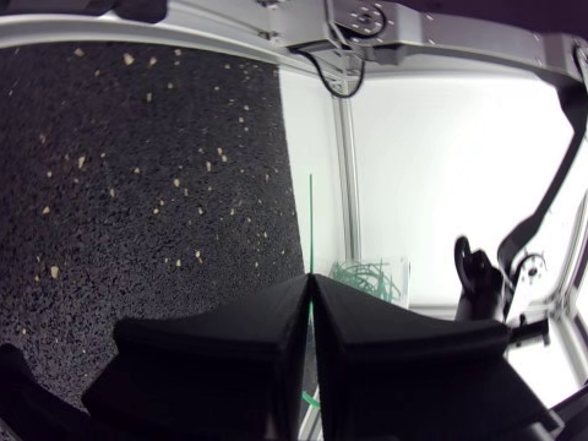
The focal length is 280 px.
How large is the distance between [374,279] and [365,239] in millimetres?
263

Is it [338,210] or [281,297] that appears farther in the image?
[338,210]

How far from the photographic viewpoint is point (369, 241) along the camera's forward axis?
31.67 inches

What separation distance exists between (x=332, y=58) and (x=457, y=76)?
12.03 inches

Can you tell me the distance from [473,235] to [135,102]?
822 millimetres

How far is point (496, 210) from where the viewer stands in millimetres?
625

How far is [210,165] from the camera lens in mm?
216

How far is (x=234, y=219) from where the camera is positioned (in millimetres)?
253

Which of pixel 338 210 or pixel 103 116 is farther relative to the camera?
pixel 338 210

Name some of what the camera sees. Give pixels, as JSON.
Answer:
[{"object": "transparent bin", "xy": [376, 276]}, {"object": "cable tie", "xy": [310, 216]}]

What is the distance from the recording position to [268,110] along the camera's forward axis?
306 mm

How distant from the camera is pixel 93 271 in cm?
12.1

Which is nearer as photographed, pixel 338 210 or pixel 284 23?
pixel 284 23

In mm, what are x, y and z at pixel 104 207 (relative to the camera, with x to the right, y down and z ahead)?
(-105, -6, 129)

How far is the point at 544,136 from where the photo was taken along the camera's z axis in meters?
0.49

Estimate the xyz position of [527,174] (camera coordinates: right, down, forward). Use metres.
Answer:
(0.631, -0.117, 0.553)

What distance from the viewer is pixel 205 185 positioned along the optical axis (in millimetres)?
212

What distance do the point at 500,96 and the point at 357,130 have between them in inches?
15.98
